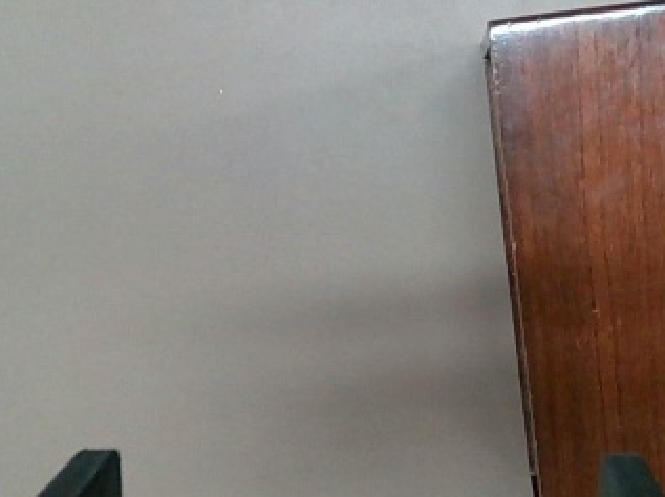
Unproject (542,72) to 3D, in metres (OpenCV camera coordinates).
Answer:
(0.102, -0.086, 0.383)

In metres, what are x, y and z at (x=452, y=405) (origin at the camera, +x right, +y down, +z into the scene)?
(0.093, 0.121, 0.637)

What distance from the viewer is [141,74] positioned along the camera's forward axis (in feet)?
2.047

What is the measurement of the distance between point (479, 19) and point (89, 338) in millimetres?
391

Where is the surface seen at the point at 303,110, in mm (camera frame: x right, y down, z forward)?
(-21, -105, 610)

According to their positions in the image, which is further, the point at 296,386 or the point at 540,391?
the point at 296,386

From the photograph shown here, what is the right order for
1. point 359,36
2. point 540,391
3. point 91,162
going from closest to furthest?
point 540,391 < point 359,36 < point 91,162

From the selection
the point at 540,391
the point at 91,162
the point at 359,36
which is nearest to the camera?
the point at 540,391

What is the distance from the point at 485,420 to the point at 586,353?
0.795ft

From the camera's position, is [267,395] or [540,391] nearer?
[540,391]

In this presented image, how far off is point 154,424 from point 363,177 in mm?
260

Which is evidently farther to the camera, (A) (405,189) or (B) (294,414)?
(B) (294,414)

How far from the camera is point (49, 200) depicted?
25.76 inches

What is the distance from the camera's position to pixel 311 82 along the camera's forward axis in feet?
1.987

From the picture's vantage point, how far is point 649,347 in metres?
0.402

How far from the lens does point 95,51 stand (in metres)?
0.626

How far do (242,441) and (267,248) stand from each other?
0.156 metres

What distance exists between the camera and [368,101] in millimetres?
602

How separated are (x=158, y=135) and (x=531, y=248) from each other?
13.32 inches

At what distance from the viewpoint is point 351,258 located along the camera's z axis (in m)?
0.627

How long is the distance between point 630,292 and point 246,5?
1.177 ft

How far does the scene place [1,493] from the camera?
707mm

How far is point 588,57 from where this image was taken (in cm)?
37.8
